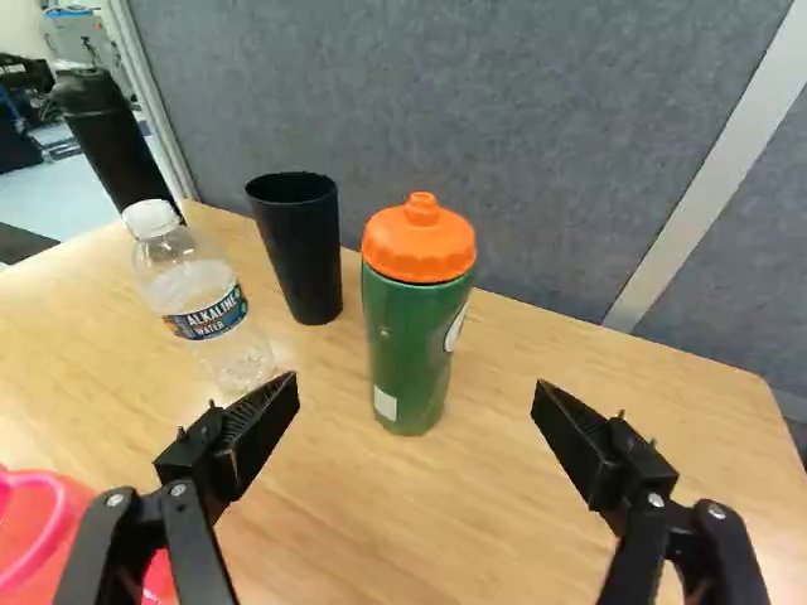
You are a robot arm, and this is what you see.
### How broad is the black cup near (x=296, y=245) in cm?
About 7.5 cm across.

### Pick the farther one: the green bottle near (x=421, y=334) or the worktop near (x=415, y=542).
The worktop.

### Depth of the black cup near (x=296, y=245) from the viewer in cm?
It's roughly 30.5 cm from the lens.

